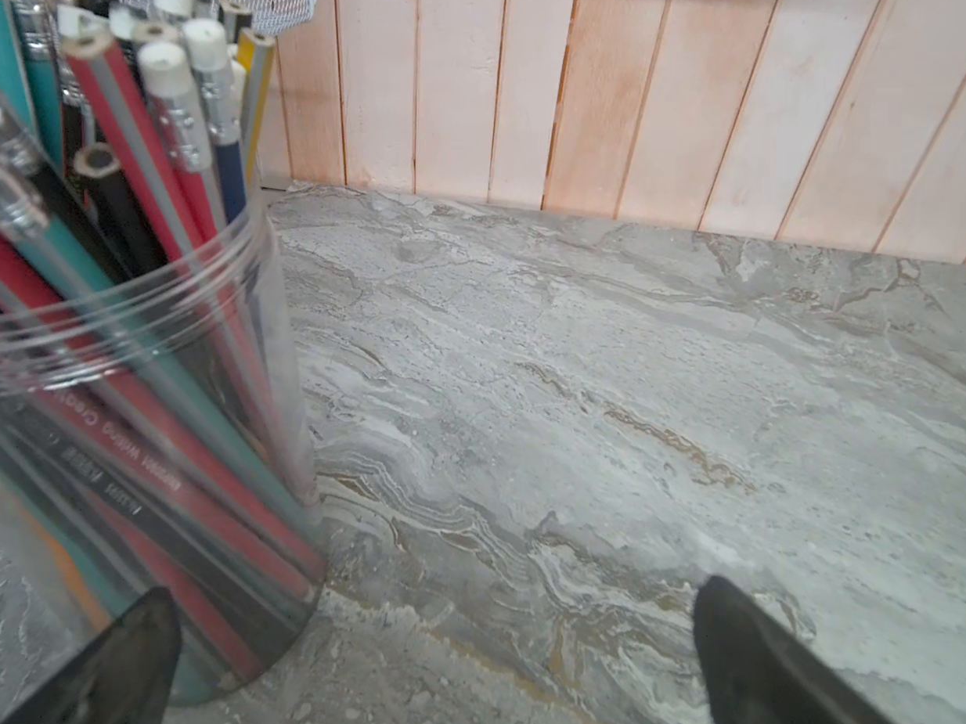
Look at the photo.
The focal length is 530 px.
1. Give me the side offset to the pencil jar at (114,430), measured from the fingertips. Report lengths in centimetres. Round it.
7 cm left to line up with the pencil jar at (114,430).
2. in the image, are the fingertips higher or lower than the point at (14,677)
The fingertips are higher in the image.
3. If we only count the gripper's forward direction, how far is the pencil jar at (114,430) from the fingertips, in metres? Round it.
0.03 m ahead.
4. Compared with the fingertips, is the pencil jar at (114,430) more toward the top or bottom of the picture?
The pencil jar at (114,430) is nearer the top of the picture than the fingertips.
